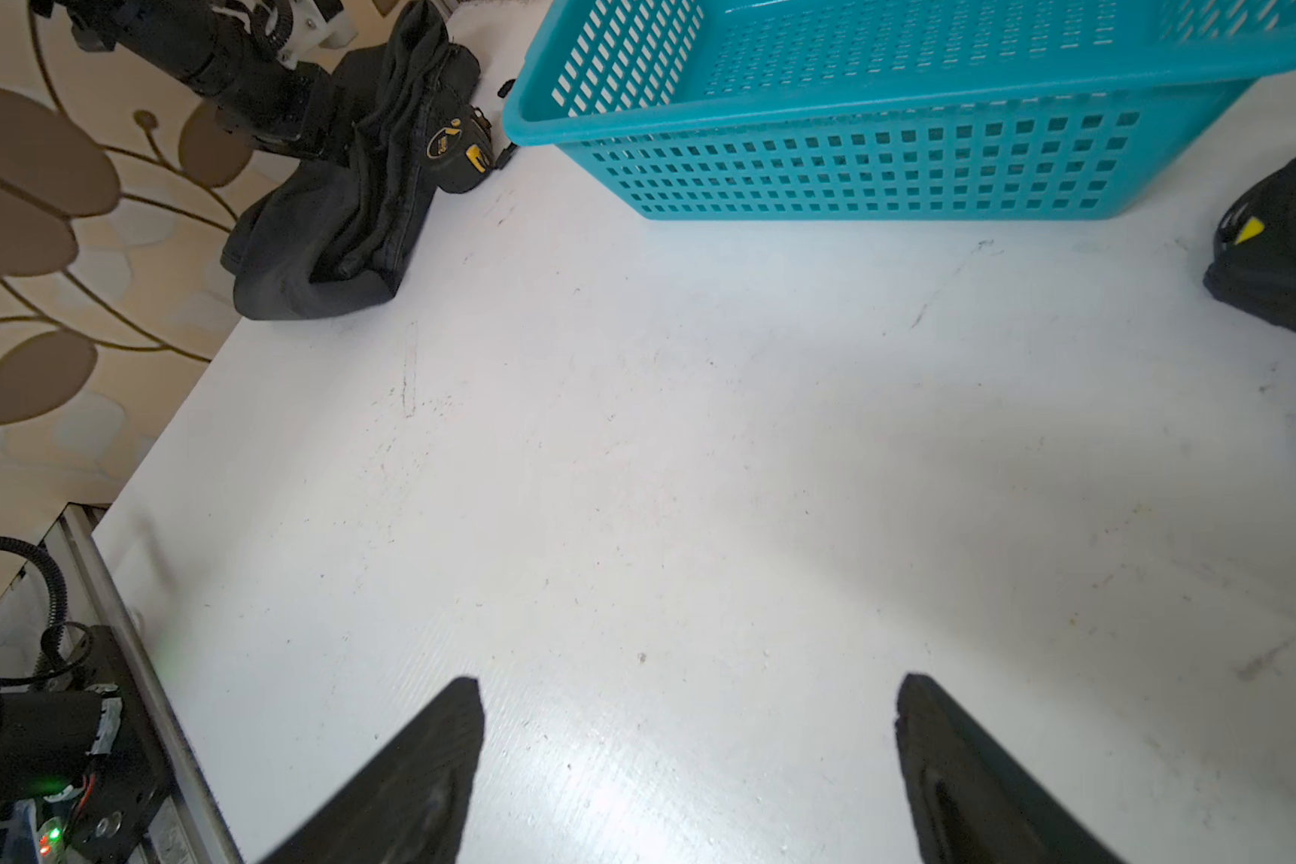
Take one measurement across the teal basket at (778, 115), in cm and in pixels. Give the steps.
Actual size ≈ 30.6 cm
Edge pixels: (510, 99), (1235, 99)
Size in pixels = 1235 − 510 = 725 px
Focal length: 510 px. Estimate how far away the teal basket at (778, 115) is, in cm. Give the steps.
Distance from the camera = focal length × actual size ÷ size in pixels = 510 × 30.6 ÷ 725 = 21.5 cm
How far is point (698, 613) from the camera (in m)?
0.244
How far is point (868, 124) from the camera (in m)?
0.210
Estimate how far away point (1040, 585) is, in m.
0.199
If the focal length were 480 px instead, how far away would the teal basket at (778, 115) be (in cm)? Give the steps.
Distance from the camera = focal length × actual size ÷ size in pixels = 480 × 30.6 ÷ 725 = 20.3 cm
